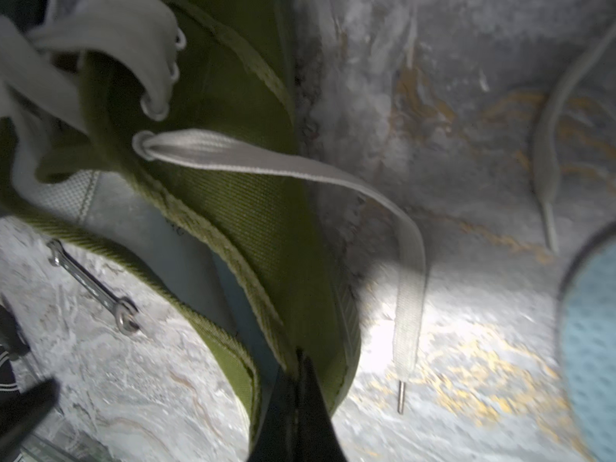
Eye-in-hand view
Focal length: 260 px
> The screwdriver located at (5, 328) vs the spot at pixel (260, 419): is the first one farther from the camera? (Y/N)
Y.
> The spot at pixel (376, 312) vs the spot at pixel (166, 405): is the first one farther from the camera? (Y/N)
N.
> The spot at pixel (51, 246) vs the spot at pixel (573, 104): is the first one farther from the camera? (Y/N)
Y.
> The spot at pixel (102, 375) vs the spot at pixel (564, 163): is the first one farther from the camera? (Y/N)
Y.
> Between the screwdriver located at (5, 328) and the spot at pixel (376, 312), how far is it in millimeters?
518
